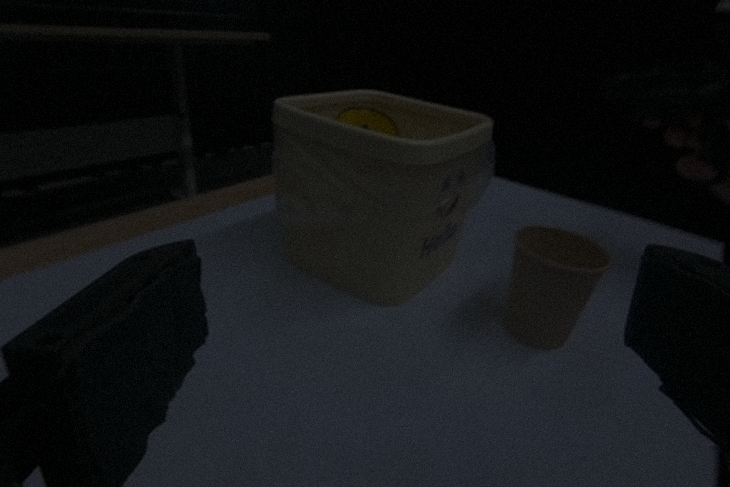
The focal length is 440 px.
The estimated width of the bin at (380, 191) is 18.1 centimetres.
